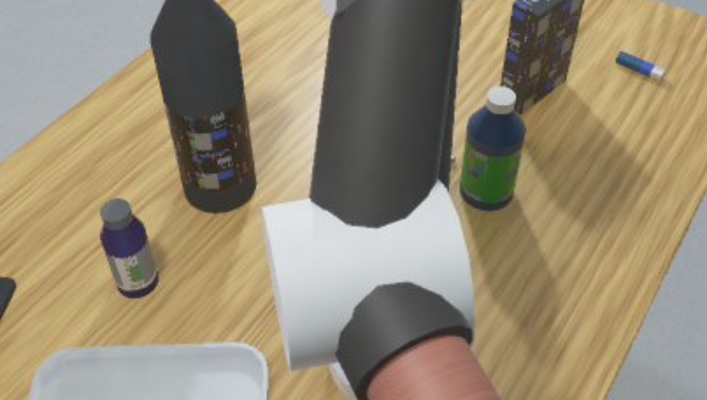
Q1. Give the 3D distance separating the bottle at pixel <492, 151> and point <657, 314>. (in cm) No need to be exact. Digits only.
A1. 95

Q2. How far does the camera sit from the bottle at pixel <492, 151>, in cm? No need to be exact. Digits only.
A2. 91

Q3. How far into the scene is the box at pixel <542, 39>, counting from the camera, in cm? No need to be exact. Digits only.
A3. 101

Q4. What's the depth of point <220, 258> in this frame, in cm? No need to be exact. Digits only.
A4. 95

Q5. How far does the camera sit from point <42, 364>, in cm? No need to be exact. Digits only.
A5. 84

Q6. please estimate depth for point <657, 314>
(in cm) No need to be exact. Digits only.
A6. 171

